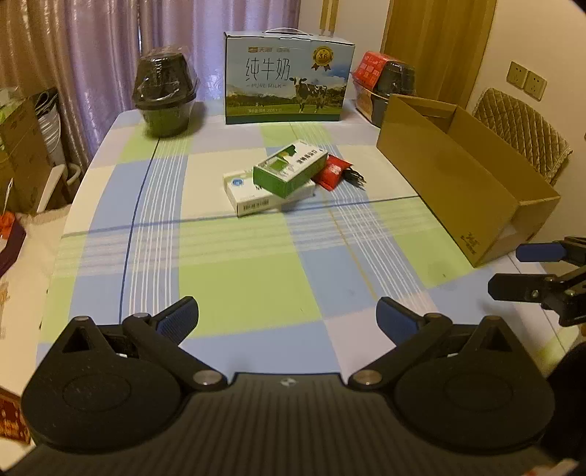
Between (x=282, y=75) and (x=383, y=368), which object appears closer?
(x=383, y=368)

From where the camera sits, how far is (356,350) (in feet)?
0.84

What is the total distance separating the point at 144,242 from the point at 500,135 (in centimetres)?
109.9

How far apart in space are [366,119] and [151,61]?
538mm

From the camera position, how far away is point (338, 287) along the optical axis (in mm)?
311

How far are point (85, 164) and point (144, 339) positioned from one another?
1.76m

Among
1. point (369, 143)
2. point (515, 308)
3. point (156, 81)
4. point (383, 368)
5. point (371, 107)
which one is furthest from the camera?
point (371, 107)

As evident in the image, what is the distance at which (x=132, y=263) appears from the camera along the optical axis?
0.989 ft

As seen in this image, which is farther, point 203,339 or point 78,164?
point 78,164

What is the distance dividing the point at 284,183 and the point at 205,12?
51.63 inches

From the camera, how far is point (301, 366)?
242 mm

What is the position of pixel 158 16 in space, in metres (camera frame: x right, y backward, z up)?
(-0.644, -0.916, 1.077)

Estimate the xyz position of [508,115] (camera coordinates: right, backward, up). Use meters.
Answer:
(0.781, -0.667, 0.419)

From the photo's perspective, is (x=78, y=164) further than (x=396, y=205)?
Yes

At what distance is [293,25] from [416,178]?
125.3 cm

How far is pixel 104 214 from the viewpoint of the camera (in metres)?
0.35

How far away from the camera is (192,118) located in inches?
22.68

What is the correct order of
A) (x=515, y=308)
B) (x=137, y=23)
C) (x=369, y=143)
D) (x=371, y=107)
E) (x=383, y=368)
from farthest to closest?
(x=137, y=23) → (x=371, y=107) → (x=369, y=143) → (x=515, y=308) → (x=383, y=368)

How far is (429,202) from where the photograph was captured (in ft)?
1.41

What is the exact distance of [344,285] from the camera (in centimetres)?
31.4

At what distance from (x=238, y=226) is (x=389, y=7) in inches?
30.42

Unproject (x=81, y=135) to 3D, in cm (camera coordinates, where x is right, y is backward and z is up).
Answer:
(-118.6, -116.2, 56.1)

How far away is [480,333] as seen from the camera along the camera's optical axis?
70mm
